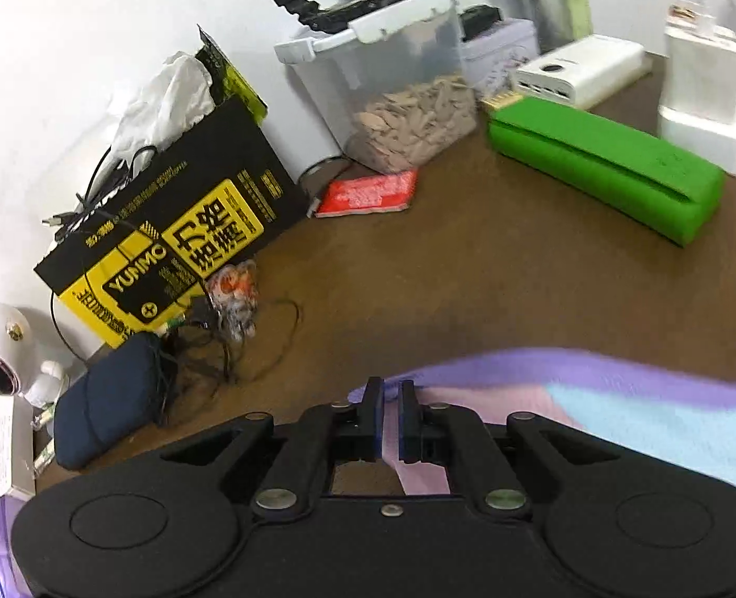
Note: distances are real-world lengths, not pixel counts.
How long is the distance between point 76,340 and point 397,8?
0.38 meters

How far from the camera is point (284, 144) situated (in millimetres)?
321

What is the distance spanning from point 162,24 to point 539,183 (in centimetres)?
30.1

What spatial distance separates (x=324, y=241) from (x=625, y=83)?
304 millimetres

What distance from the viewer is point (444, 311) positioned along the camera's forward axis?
0.19 m

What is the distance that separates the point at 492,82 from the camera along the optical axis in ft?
0.96

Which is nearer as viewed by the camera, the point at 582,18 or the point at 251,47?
the point at 251,47

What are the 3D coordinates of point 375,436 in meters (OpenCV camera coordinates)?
(0.002, 0.036, 0.100)

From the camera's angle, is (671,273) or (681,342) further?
(671,273)

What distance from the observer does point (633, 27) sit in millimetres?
383

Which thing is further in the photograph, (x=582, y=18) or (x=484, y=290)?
(x=582, y=18)

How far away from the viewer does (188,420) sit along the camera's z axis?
212mm

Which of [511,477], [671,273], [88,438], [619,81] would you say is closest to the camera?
[511,477]

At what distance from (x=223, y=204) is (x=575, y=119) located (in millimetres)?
239

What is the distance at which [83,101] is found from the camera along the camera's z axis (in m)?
0.21

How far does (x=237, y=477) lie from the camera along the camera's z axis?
7.2 cm

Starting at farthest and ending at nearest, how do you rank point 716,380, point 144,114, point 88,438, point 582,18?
point 582,18 > point 88,438 > point 144,114 > point 716,380

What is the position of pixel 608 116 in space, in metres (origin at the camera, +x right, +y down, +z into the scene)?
(0.186, -0.143, 0.241)

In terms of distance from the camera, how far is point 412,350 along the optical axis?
186 millimetres

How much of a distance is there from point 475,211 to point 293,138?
18.3cm

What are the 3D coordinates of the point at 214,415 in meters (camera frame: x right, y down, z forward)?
(-0.089, 0.067, 0.208)

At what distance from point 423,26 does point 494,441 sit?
0.818 ft

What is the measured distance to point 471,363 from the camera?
0.16 m
